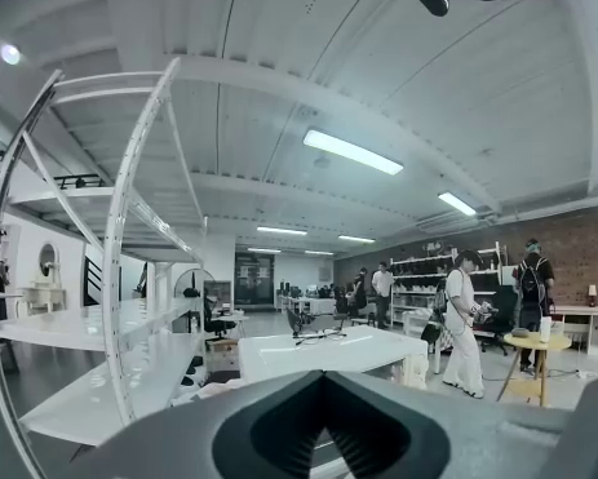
Input: So how far away from us is point (371, 189) in this picture?
Output: Approximately 3.31 m
Input: Can you see whether point (335, 155) or point (394, 311) is farther from the camera?
Output: Point (394, 311)
Input: Does point (429, 119) appear deeper in the image than point (279, 93)? (yes/no)
Output: Yes
Input: how far is it point (266, 115) to point (339, 142)
Output: Approximately 0.82 m
Input: What's the depth of point (266, 115) in this frame?
Output: Approximately 1.92 m
